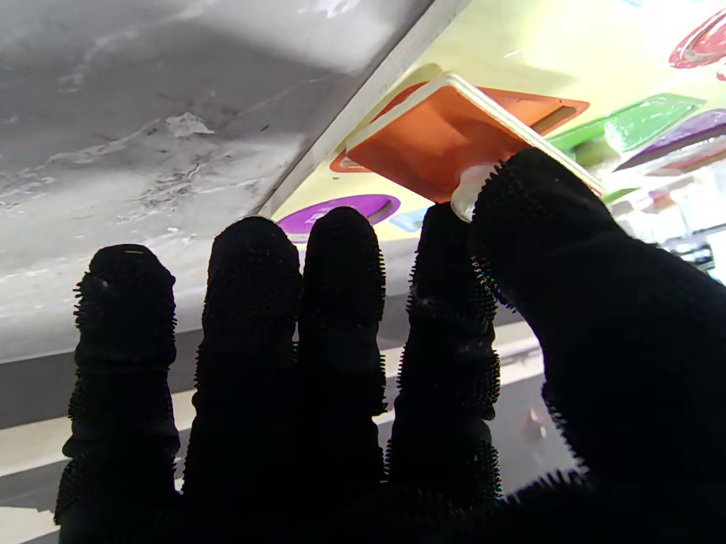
The camera sees the spot at pixel (x=123, y=75) at a depth of 62 millimetres.
distance from the spot at pixel (x=175, y=65) to the spot at pixel (x=21, y=180) is roughly 48 millimetres
A straight line from the spot at pixel (x=123, y=75) to the spot at pixel (x=525, y=284) would be 74 millimetres long.
The z-distance from the camera to the spot at pixel (x=175, y=65) is 63 millimetres.
The segment joining the spot at pixel (x=15, y=520) and the spot at pixel (x=127, y=309) has a length of 387 millimetres.
Looking through the camera, the spot at pixel (x=21, y=180) is about 80 millimetres away.
